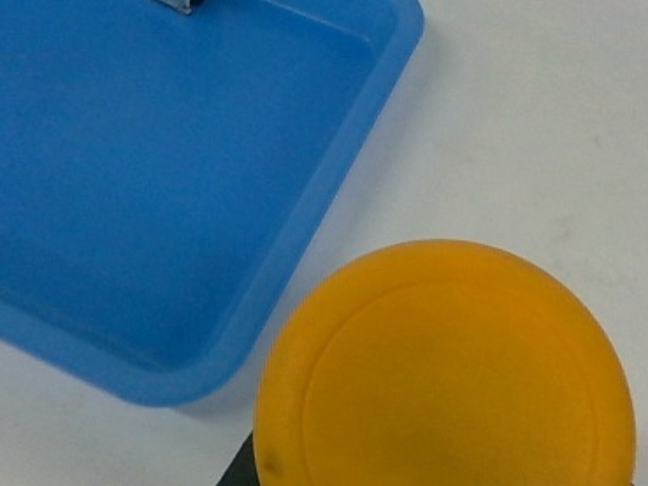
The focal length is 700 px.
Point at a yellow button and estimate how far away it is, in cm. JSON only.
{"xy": [445, 416], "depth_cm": 6.9}
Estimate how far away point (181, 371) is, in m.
0.271
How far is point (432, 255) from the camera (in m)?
0.075
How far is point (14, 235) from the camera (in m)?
0.325
